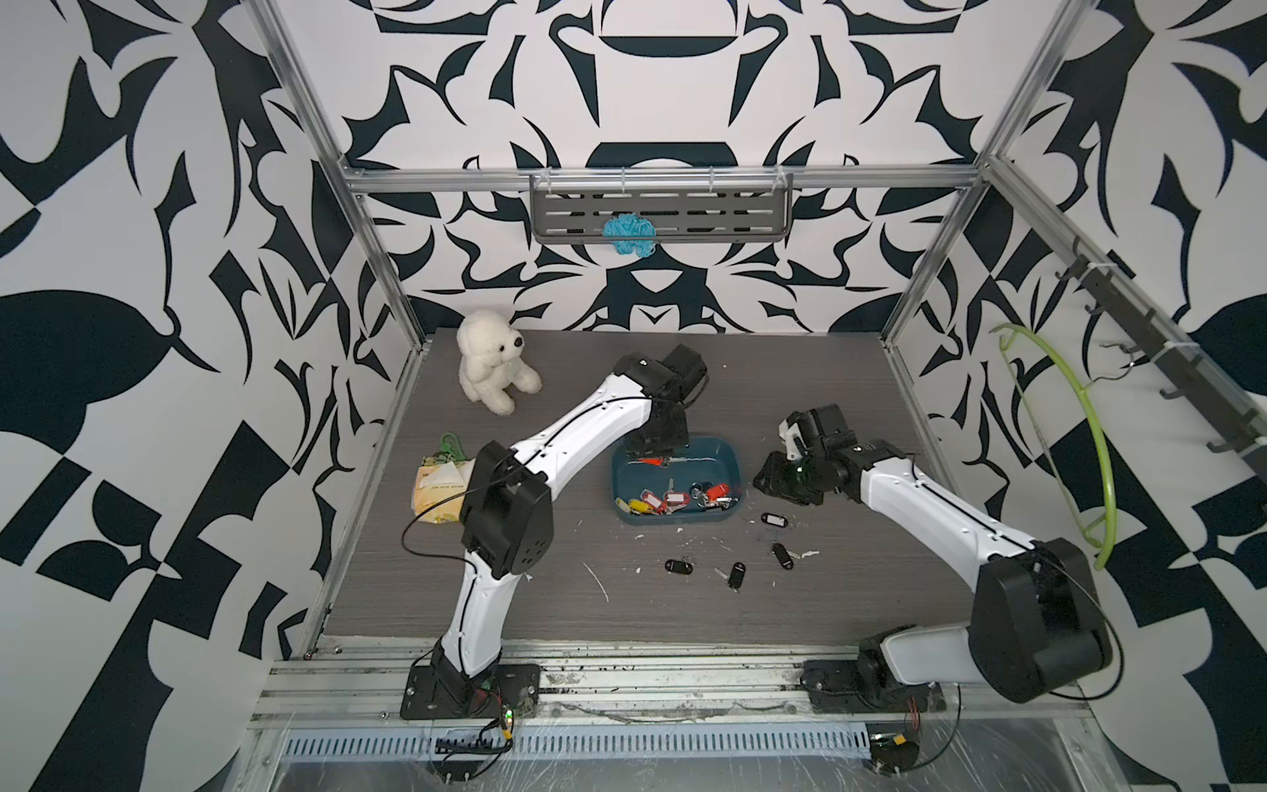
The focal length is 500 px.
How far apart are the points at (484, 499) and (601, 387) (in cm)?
18.9
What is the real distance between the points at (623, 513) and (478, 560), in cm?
39.0
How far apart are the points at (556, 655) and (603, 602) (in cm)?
10.6
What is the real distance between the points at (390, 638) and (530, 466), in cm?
51.9
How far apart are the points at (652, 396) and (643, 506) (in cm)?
38.5
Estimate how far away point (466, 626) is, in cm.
60.0
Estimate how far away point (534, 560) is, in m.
0.556
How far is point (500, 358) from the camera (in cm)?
98.1
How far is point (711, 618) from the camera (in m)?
0.821
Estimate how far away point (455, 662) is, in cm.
63.4
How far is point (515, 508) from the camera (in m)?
0.503
